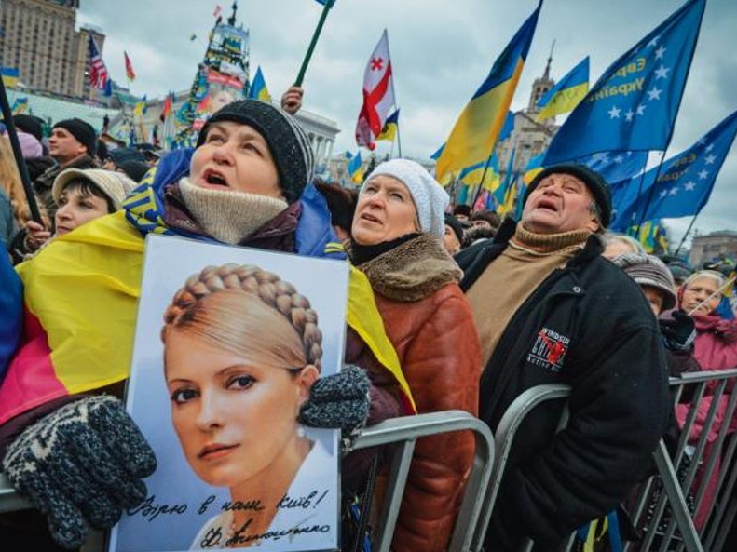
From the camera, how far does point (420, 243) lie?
1861 mm

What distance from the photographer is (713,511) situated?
11.4 feet

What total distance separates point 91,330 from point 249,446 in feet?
1.53

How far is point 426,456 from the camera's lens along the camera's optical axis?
1.59 metres

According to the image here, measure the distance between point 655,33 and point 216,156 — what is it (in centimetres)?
497

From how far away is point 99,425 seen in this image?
2.65 ft

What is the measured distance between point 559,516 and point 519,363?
1.95 feet

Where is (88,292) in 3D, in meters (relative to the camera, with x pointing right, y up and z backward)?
(-0.70, -0.04, -1.09)

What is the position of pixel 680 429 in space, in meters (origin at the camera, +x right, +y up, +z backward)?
(1.78, -0.88, -2.72)

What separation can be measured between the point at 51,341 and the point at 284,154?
850 millimetres

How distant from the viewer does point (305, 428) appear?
105 centimetres

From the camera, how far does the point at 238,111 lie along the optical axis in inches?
58.0

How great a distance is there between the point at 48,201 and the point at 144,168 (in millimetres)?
999

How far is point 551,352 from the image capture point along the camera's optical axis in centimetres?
195

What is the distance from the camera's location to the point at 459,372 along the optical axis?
1.63 meters

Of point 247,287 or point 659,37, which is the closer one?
point 247,287

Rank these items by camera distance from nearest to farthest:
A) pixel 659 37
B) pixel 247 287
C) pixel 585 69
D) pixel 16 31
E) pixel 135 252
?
pixel 247 287 < pixel 135 252 < pixel 659 37 < pixel 585 69 < pixel 16 31

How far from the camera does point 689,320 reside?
9.40 ft

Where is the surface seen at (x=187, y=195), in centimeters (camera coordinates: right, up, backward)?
(-52, 23, -126)

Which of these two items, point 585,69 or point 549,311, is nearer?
point 549,311

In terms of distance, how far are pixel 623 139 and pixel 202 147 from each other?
4429mm

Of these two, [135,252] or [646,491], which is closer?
[135,252]

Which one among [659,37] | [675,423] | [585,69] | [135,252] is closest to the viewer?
[135,252]
